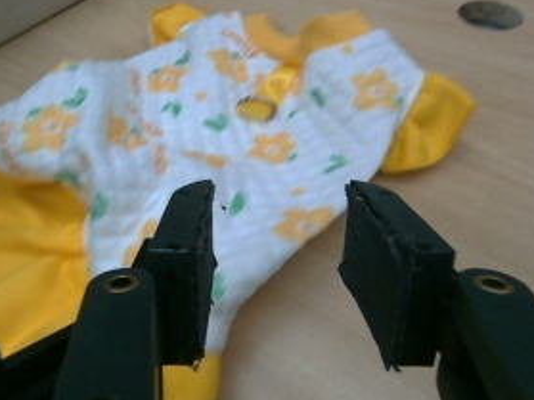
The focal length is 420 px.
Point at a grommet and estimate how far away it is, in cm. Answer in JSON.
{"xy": [489, 14], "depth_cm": 34.1}
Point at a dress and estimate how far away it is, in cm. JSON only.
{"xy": [222, 138], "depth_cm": 24.9}
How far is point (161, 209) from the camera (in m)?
0.201
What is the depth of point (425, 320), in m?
0.073
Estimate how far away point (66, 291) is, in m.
0.200
